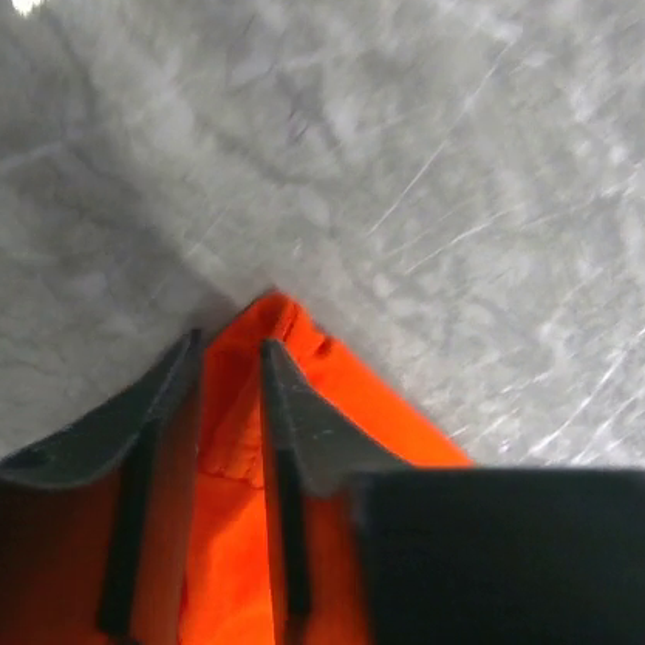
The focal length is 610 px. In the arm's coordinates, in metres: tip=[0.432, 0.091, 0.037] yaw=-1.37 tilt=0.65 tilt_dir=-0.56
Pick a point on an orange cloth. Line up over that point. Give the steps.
Orange cloth: at (228, 576)
Where the gripper would land: (199, 314)
Error right in the picture ≈ -0.002 m
Error up in the picture ≈ -0.077 m
Picture right, in the arm's axes = (cos(yaw), sin(yaw)) = (cos(-1.37), sin(-1.37)) = (0.199, -0.980)
Picture up, in the arm's axes = (-sin(yaw), cos(yaw)) = (0.980, 0.199)
Move = error right * picture right + error up * picture up = -0.002 * (0.199, -0.980) + (-0.077) * (0.980, 0.199) = (-0.076, -0.013) m
Goal = tip + move = (0.432, 0.091) + (-0.076, -0.013) = (0.356, 0.078) m
Length of the move = sqrt((-0.076)^2 + (-0.013)^2) = 0.077 m
Lined up to begin with (within 0.02 m)? 0.077 >= 0.02, so no
